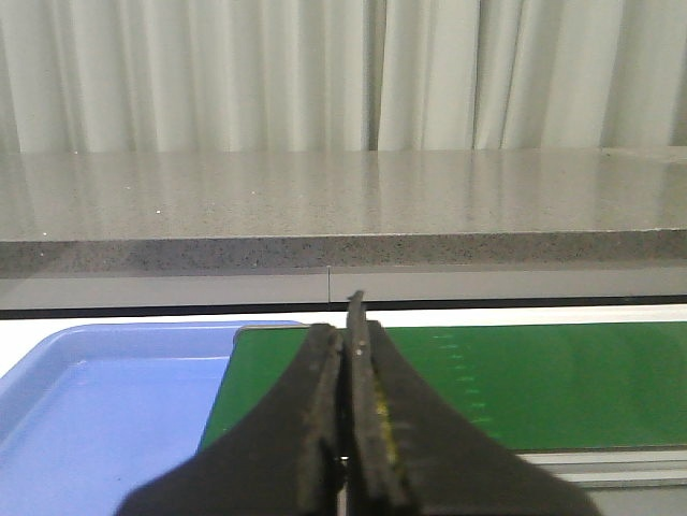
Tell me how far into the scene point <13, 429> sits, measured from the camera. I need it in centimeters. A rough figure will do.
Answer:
42 cm
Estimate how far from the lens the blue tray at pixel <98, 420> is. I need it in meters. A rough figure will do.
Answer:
0.43 m
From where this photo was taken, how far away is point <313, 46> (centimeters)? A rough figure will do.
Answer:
111 cm
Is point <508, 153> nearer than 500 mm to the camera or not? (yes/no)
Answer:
No
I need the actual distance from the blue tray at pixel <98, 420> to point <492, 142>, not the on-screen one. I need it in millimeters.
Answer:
982 mm
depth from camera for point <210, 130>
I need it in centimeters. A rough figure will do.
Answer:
115 cm
